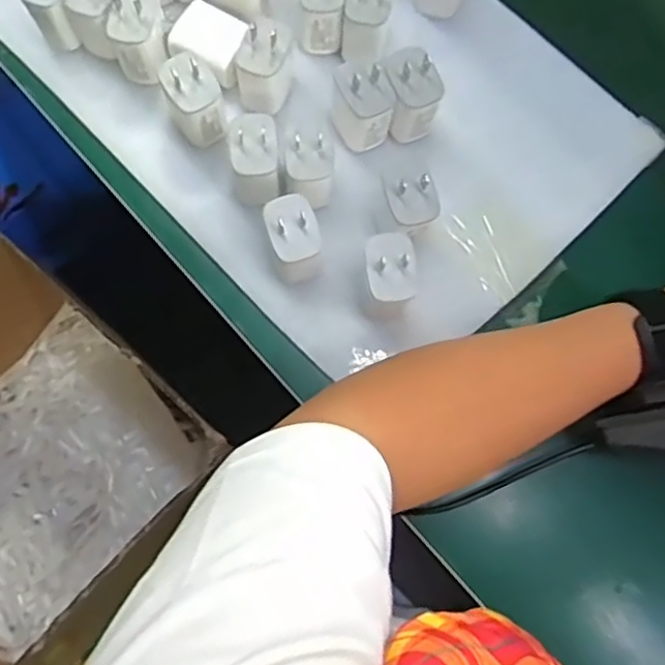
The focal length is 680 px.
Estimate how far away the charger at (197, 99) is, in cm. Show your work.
Opposite edges: (179, 53), (209, 145)
Real span ≈ 6.2 cm
Span in the image = √((209 − 179)² + (145 − 53)²) = 97 px
Distance = focal length × real span / span in the image = 680 × 6.2 / 97 = 43.5 cm
